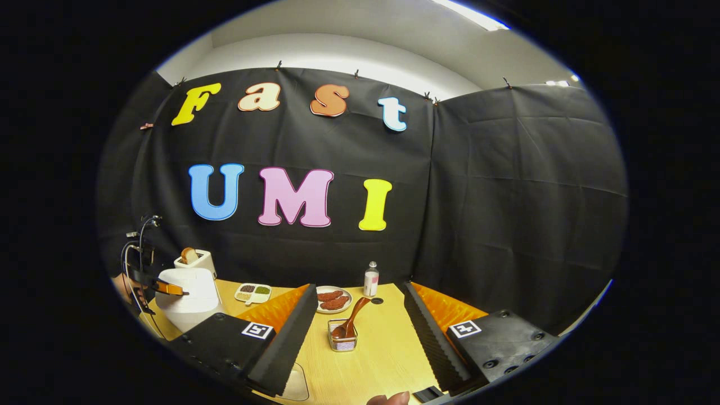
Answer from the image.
Query: Straight-line distance, the point at (467, 199) to the chopstick holder at (342, 342) (millimetres)?
Result: It comes to 929 mm.
Query: how far away is the chopstick holder at (342, 342) from the camera in this shot
Use millimetres.
Result: 336 mm.
Query: How far away from the viewer does the point at (467, 199) sit (millimetres)?
Result: Looks like 859 mm.
